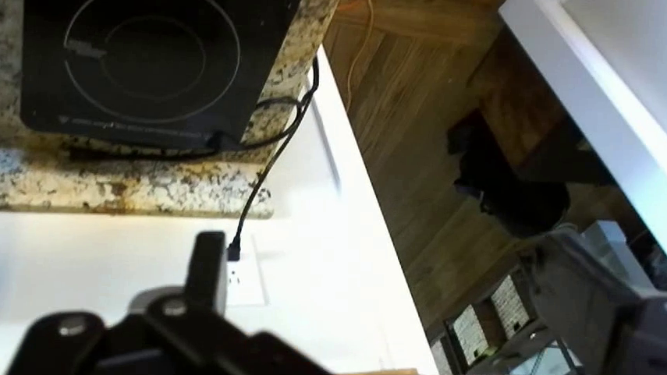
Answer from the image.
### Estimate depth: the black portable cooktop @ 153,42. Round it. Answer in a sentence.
From the lens, the black portable cooktop @ 153,42 is about 66 cm away.

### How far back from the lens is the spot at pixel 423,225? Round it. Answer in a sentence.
The distance between the lens and the spot at pixel 423,225 is 330 cm.

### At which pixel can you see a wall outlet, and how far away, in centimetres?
245,279, 83 cm

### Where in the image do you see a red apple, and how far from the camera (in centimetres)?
There isn't a red apple in this view.

